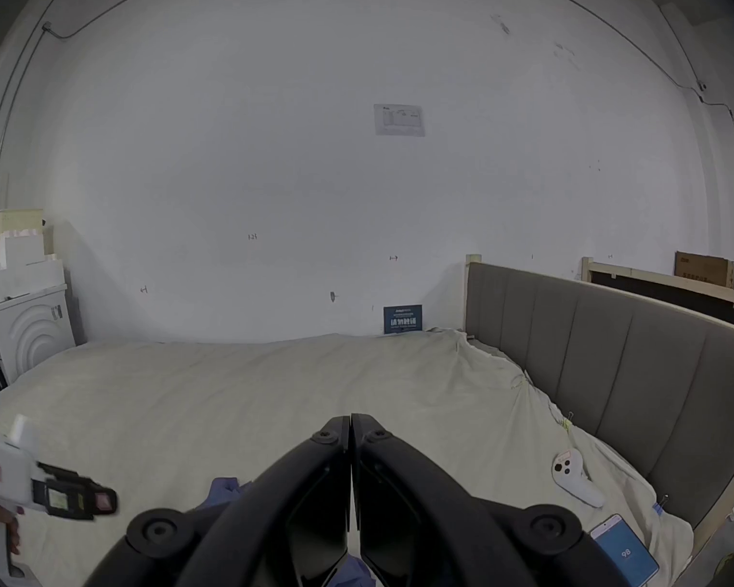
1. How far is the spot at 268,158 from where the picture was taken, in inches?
around 41.4 in
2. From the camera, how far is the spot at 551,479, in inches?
around 13.1 in
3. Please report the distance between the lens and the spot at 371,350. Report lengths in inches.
around 39.0 in
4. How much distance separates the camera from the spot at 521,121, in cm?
around 111.0 cm
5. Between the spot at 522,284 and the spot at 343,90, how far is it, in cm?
around 109.6 cm
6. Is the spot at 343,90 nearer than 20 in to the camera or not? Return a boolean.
false
